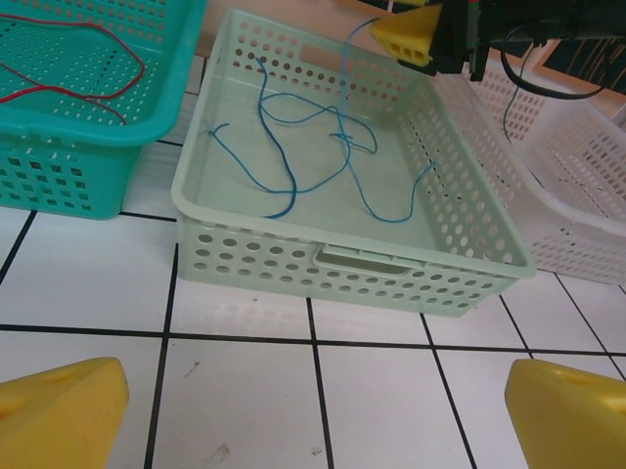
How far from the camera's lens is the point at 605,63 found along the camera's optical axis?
615 millimetres

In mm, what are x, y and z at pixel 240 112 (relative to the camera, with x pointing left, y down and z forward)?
(80, -140, 435)

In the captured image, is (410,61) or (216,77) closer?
(410,61)

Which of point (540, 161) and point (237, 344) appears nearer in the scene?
point (237, 344)

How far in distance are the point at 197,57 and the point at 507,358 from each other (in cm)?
48.6

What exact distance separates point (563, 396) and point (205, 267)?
218 mm

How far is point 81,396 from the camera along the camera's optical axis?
0.08m

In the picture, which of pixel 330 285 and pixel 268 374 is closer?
pixel 268 374

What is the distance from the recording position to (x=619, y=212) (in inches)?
19.14

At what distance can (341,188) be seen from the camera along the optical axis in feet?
1.32

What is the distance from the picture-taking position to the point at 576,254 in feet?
1.24

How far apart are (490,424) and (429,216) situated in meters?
0.20

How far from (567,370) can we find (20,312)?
266 millimetres

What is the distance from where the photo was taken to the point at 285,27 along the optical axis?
44.4cm

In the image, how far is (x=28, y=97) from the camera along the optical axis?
1.123 ft

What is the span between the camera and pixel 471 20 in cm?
27.0

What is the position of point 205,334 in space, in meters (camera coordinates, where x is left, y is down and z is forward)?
(0.068, 0.064, 0.251)
